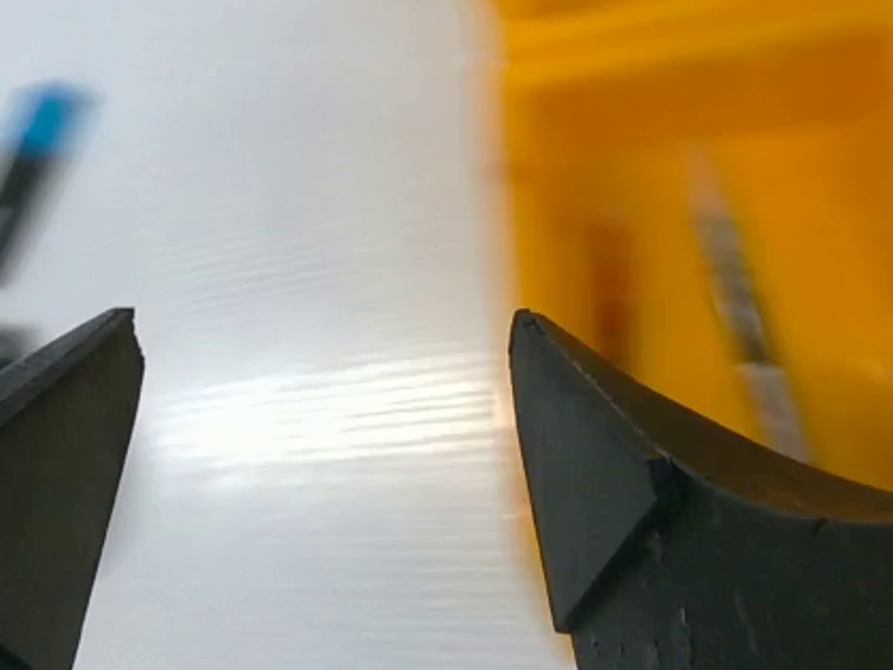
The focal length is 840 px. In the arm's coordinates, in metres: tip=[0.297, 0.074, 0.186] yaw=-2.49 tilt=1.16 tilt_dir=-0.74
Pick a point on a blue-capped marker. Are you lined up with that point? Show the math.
Blue-capped marker: at (30, 156)
Going straight down, the gripper lands at: (527, 389)
Error right in the image ≈ -0.239 m
Error up in the image ≈ 0.117 m
Image right, in the arm's axes = (cos(yaw), sin(yaw)) = (cos(-2.49), sin(-2.49)) = (-0.795, -0.606)
Image up, in the arm's axes = (-sin(yaw), cos(yaw)) = (0.606, -0.795)
Move = error right · image right + error up · image up = -0.239 · (-0.795, -0.606) + 0.117 · (0.606, -0.795) = (0.261, 0.052) m
Goal = tip + move = (0.297, 0.074) + (0.261, 0.052) = (0.558, 0.126) m
Length of the move = √(0.261² + 0.052²) = 0.266 m
Lined up (within 0.02 m)? 0.266 ≥ 0.02, so no
